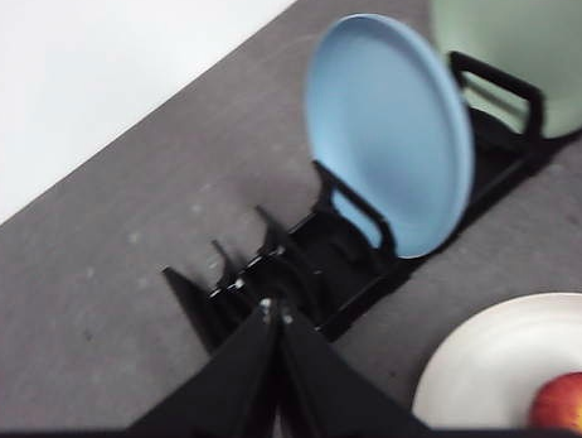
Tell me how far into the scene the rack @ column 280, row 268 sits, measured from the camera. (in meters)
Estimated at 0.535 m.
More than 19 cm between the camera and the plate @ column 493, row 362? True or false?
true
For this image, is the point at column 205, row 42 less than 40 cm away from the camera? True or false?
false
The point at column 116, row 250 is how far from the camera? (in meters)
Close to 0.671 m.
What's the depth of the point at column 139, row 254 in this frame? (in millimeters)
I'd estimate 651 mm.
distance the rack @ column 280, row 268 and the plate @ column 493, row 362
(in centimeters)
About 20.0 cm, straight-line.
